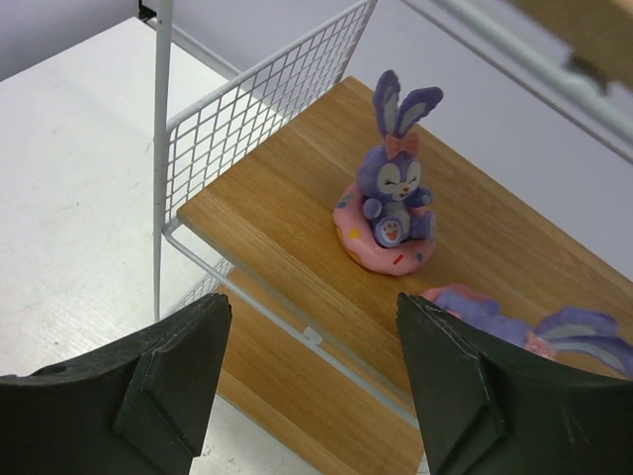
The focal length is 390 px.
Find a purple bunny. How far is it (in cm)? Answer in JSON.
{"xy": [390, 170], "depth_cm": 19.8}
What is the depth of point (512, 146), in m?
0.503
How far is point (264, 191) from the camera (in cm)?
22.5
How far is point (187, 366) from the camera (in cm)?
11.0
